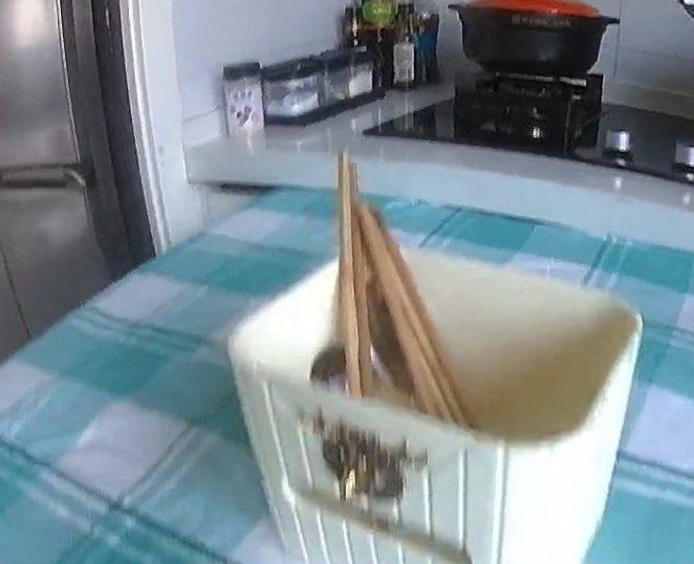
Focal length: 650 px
Pixel (x=118, y=183) is at a depth of 95.0 cm.
The range from the camera to pixel (x=539, y=116) is 88.7 cm.
Of pixel (x=369, y=105) and pixel (x=563, y=347), the lower depth value goes to pixel (x=563, y=347).
